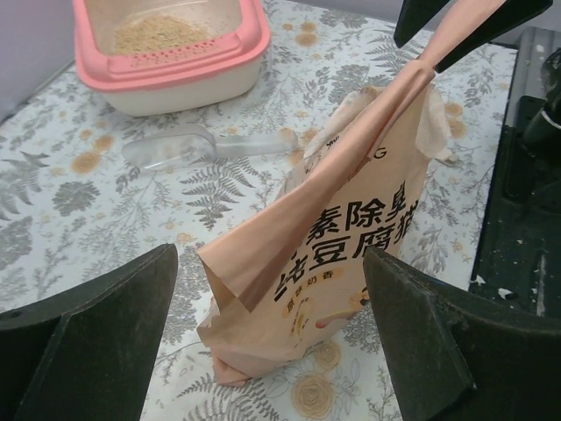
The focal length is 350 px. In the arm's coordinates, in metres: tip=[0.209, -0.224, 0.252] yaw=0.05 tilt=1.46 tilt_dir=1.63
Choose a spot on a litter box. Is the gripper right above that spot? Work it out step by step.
Litter box: pixel (167, 71)
Going straight down, the gripper lands at: (275, 305)
Error right in the image ≈ -0.146 m
Error up in the image ≈ 0.337 m
Image right, in the arm's axes = (cos(yaw), sin(yaw)) = (cos(0.05), sin(0.05)) = (0.999, 0.050)
Image up, in the arm's axes = (-sin(yaw), cos(yaw)) = (-0.050, 0.999)
Move = error right * image right + error up * image up = -0.146 * (0.999, 0.050) + 0.337 * (-0.050, 0.999) = (-0.163, 0.329) m
Goal = tip + move = (0.209, -0.224) + (-0.163, 0.329) = (0.046, 0.105) m
Length of the move = sqrt((-0.163)^2 + 0.329^2) = 0.367 m
Lined up (within 0.02 m)? 0.367 >= 0.02, so no
